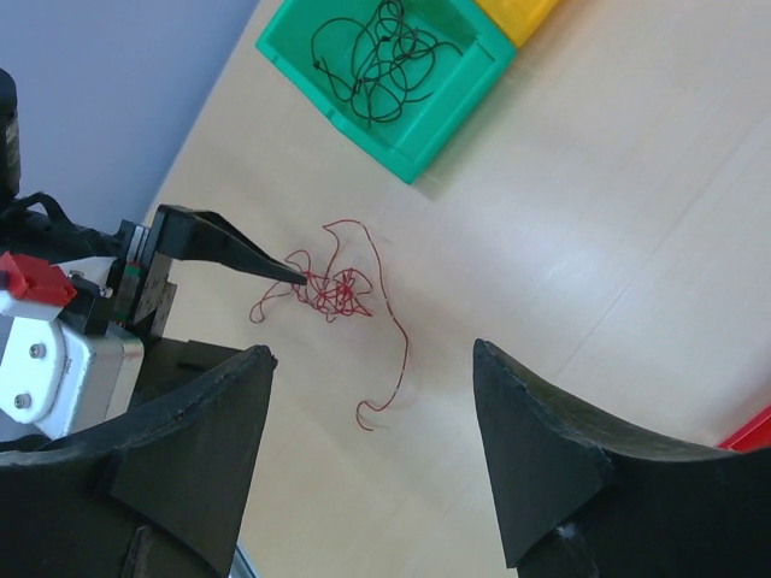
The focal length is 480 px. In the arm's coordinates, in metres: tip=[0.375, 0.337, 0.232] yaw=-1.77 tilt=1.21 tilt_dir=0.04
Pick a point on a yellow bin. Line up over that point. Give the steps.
Yellow bin: pixel (518, 17)
Where the gripper would land: (541, 387)
Error right in the picture ≈ 0.023 m (measured parallel to the ground, though from here the point appears left of the landing spot)
Error up in the picture ≈ 0.237 m
Picture right, in the arm's axes = (cos(yaw), sin(yaw)) = (cos(-1.77), sin(-1.77)) = (-0.198, -0.980)
Picture up, in the arm's axes = (-sin(yaw), cos(yaw)) = (0.980, -0.198)
Move = error right × picture right + error up × picture up = 0.023 × (-0.198, -0.980) + 0.237 × (0.980, -0.198) = (0.228, -0.069) m
Goal = tip + move = (0.375, 0.337) + (0.228, -0.069) = (0.603, 0.268) m
Length of the move = √(0.228² + (-0.069)²) = 0.238 m
Lined up before the move (within 0.02 m)? 0.238 ≥ 0.02, so no
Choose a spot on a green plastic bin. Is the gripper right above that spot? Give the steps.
Green plastic bin: pixel (405, 143)
Where the gripper would land: (541, 387)
Error right in the picture ≈ -0.068 m
Error up in the picture ≈ 0.174 m
Picture right, in the arm's axes = (cos(yaw), sin(yaw)) = (cos(-1.77), sin(-1.77)) = (-0.198, -0.980)
Picture up, in the arm's axes = (-sin(yaw), cos(yaw)) = (0.980, -0.198)
Move = error right × picture right + error up × picture up = -0.068 × (-0.198, -0.980) + 0.174 × (0.980, -0.198) = (0.184, 0.032) m
Goal = tip + move = (0.375, 0.337) + (0.184, 0.032) = (0.559, 0.369) m
Length of the move = √(0.184² + 0.032²) = 0.187 m
Lined up (within 0.02 m)? 0.187 ≥ 0.02, so no
